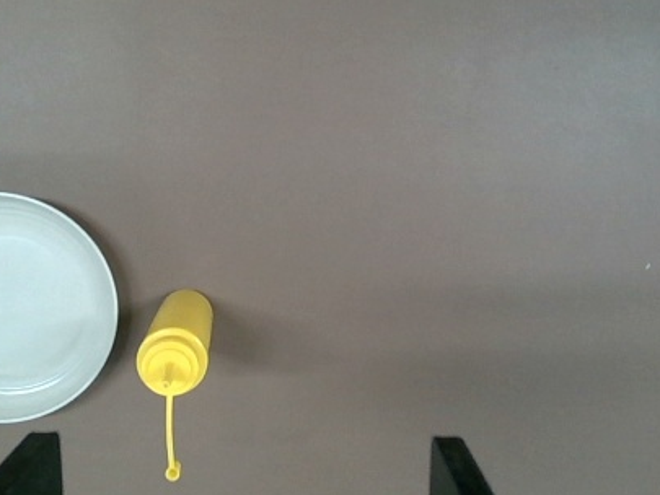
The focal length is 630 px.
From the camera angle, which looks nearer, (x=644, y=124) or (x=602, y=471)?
(x=644, y=124)

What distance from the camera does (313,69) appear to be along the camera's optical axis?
544 mm

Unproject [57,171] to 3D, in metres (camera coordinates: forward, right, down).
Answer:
(0.527, -0.235, -0.065)

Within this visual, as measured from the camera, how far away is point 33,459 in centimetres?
13.3

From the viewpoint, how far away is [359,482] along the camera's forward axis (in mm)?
607

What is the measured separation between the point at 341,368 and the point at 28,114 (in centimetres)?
35.5

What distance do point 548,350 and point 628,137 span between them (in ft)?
0.697

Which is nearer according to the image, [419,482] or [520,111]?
[520,111]

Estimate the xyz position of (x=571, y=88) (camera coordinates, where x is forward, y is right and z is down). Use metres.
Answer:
(0.580, 0.219, -0.145)

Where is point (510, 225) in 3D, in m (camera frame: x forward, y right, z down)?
(0.590, 0.166, -0.021)

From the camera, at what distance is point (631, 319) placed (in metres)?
0.621

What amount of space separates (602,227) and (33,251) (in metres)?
0.516

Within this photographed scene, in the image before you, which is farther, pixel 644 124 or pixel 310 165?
pixel 644 124

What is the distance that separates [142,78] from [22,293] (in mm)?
214

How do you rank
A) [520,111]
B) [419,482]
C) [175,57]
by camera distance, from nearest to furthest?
[175,57]
[520,111]
[419,482]

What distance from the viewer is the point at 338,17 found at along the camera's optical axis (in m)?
0.541

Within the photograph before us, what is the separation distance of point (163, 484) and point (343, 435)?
6.76 inches

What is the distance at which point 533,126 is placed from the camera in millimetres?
580

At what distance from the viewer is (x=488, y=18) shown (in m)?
0.560

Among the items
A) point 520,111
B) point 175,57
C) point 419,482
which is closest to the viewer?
point 175,57

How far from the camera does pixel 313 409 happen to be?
58.9 cm

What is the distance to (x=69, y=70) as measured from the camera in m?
0.516

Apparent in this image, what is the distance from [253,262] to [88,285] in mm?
144
